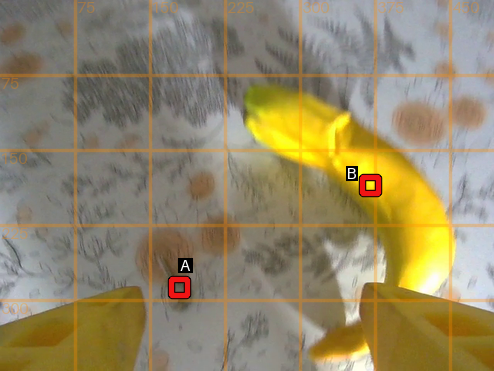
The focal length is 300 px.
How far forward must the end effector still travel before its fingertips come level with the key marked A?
Around 3 inches.
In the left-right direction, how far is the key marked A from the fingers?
2 inches to the left.
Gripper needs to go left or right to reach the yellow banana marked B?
Right.
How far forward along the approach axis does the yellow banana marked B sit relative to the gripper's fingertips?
Around 3 inches.
